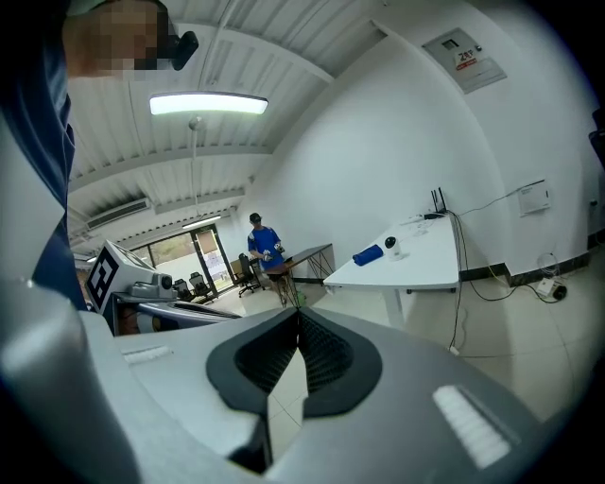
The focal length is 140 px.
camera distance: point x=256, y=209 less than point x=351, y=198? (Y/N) N
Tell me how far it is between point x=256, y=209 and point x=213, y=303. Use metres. 3.03
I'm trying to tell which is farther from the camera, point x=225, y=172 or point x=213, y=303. point x=213, y=303
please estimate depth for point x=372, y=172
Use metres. 1.38
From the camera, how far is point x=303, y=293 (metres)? 2.44
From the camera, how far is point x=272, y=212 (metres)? 3.09
